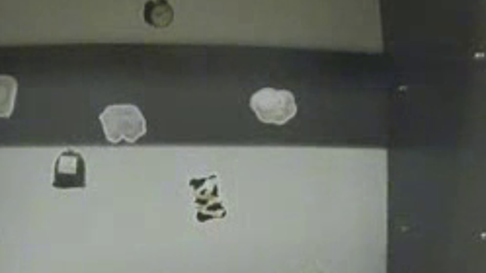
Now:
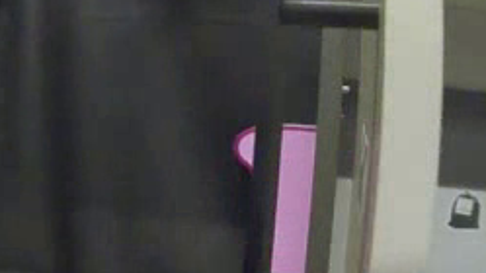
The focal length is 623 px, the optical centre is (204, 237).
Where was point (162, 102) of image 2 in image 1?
out of view
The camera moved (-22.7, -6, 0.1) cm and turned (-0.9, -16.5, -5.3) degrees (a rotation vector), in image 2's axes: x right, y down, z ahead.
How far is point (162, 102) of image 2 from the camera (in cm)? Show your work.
Same point in image 1: out of view, so can't triangulate
Depth ≈ 69.9 cm
